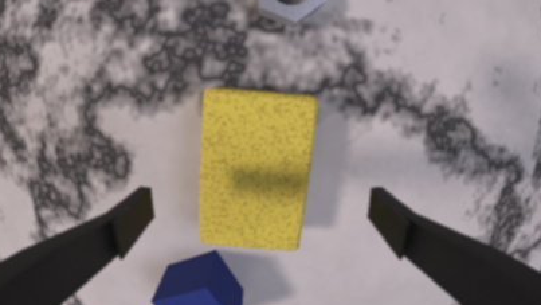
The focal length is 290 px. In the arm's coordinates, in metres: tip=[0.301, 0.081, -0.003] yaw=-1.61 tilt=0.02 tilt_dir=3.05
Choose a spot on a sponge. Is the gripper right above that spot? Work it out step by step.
Sponge: at (255, 167)
Spot straight below the gripper: (261, 176)
Offset right in the image ≈ -0.002 m
Offset up in the image ≈ 0.005 m
Image right, in the arm's axes = (cos(yaw), sin(yaw)) = (cos(-1.61), sin(-1.61)) = (-0.039, -0.999)
Image up, in the arm's axes = (-sin(yaw), cos(yaw)) = (0.999, -0.039)
Move = offset right × image right + offset up × image up = -0.002 × (-0.039, -0.999) + 0.005 × (0.999, -0.039) = (0.005, 0.002) m
Target = tip + move = (0.301, 0.081) + (0.005, 0.002) = (0.306, 0.083) m
Distance to move = √(0.005² + 0.002²) = 0.005 m
Lined up (within 0.02 m)? 0.005 < 0.02, so yes
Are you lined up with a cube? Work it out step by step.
Cube: at (200, 297)
Spot straight below the gripper: (261, 176)
Offset right in the image ≈ -0.037 m
Offset up in the image ≈ -0.080 m
Image right, in the arm's axes = (cos(yaw), sin(yaw)) = (cos(-1.61), sin(-1.61)) = (-0.039, -0.999)
Image up, in the arm's axes = (-sin(yaw), cos(yaw)) = (0.999, -0.039)
Move = offset right × image right + offset up × image up = -0.037 × (-0.039, -0.999) + (-0.080) × (0.999, -0.039) = (-0.078, 0.040) m
Target = tip + move = (0.301, 0.081) + (-0.078, 0.040) = (0.223, 0.121) m
Distance to move = √((-0.078)² + 0.040²) = 0.088 m
Lined up (within 0.02 m)? 0.088 ≥ 0.02, so no
